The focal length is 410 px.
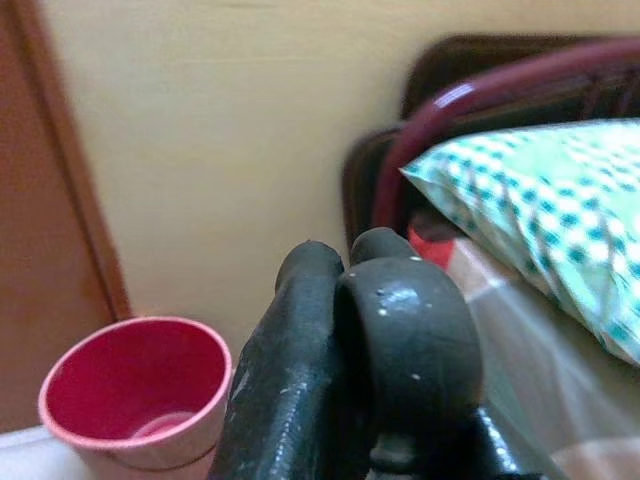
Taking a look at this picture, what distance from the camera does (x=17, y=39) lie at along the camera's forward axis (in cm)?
50.5

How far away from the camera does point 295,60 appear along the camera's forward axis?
2.001ft

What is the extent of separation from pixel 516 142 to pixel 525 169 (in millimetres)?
70

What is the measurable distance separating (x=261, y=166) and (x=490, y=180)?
0.366 metres

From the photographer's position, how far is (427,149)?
1.999 ft

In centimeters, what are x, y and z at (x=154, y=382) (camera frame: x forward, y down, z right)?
(83.1, 30.5, -34.3)

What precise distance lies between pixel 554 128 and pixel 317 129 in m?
0.354

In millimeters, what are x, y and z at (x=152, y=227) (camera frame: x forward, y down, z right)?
(698, -10, -291)

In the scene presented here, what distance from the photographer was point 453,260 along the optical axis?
0.543m

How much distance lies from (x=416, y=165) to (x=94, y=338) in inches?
24.83

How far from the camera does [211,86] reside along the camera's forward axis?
0.597 meters

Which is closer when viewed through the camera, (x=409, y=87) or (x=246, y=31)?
(x=246, y=31)

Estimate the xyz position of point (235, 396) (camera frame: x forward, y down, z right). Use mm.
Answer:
(65, 26, -14)

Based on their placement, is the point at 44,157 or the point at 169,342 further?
the point at 169,342

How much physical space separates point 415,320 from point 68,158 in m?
0.672

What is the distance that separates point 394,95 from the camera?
68.3 cm

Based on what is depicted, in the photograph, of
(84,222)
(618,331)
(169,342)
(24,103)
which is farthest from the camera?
(169,342)

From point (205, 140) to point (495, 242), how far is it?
446mm

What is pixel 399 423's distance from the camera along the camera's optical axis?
6.7 cm

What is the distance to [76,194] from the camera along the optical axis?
2.076 ft

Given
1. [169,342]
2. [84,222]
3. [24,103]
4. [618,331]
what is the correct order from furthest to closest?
[169,342]
[84,222]
[24,103]
[618,331]

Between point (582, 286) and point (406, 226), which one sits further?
point (406, 226)

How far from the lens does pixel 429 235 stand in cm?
59.0
